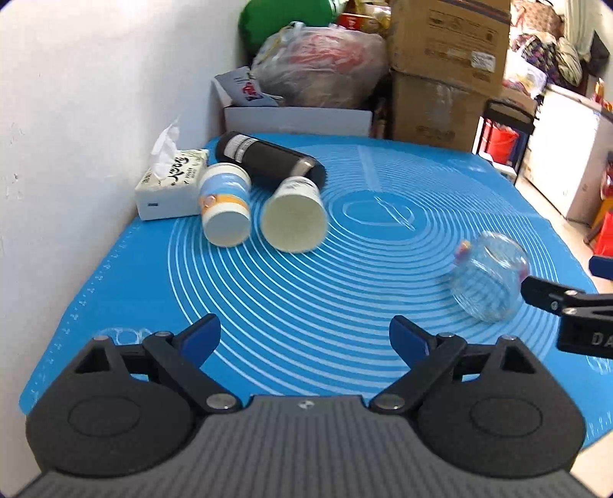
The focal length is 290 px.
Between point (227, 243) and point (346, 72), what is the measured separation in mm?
557

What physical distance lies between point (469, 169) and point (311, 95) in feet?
1.33

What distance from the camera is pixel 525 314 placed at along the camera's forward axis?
0.766ft

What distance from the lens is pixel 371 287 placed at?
0.885ft

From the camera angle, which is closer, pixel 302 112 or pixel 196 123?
pixel 196 123

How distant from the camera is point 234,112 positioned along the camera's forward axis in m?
0.64

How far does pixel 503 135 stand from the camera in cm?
175.6

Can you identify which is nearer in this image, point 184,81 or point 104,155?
point 104,155

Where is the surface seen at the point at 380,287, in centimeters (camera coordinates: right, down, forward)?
(7.1, 3.6, 27.0)

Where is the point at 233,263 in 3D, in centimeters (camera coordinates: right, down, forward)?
(-7.7, 1.4, 29.2)

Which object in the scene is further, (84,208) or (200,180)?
(200,180)

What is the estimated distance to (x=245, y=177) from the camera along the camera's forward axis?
1.114ft

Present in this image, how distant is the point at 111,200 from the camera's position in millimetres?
320

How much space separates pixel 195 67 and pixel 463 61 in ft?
1.91

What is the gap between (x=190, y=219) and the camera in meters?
0.35

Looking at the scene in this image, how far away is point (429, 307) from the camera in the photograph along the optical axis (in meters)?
0.25

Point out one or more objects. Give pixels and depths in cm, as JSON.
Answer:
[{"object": "blue-and-white cup", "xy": [224, 211], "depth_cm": 28.0}, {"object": "white paper cup", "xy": [293, 215], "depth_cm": 28.4}, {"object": "black flask", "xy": [268, 163], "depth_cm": 37.4}, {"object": "tissue box", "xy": [171, 188], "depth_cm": 32.9}]
